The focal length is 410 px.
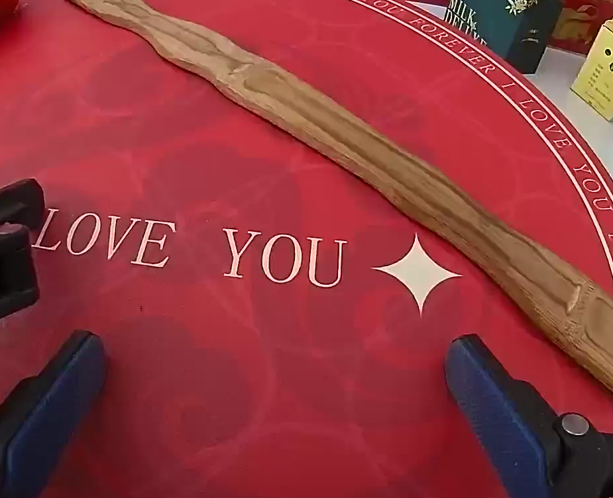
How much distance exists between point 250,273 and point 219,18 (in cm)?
17.3

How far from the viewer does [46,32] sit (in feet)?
0.680

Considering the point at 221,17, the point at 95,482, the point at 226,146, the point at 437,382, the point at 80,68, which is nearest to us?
the point at 95,482

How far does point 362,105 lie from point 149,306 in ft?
0.411

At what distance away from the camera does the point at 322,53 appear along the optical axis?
198mm

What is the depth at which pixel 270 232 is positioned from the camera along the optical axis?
138mm

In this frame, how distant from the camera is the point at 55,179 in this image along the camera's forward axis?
0.470 ft

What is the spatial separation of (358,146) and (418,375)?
0.086m

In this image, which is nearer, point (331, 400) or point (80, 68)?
point (331, 400)

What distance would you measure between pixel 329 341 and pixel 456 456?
5.2cm

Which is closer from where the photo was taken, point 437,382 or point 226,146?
point 437,382

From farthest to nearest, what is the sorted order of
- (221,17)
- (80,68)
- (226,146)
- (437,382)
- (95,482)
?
(221,17) > (80,68) > (226,146) > (437,382) > (95,482)

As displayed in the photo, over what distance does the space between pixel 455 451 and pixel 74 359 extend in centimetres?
10.6

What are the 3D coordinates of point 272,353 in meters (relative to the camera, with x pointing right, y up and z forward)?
(-0.009, -0.030, 0.116)

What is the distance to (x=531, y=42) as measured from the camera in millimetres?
861

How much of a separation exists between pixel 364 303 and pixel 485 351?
0.135 feet

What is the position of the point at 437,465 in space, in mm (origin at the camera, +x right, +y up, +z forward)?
(38, -62, 101)

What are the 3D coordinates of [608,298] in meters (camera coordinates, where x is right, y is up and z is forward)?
(0.112, -0.021, 0.120)

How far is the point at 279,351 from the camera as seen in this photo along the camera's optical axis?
116 millimetres

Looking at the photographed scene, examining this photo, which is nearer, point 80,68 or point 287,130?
point 287,130

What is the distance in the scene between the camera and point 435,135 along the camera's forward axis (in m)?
0.170

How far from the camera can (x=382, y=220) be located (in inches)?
5.63

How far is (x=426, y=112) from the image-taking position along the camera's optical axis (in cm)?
17.8
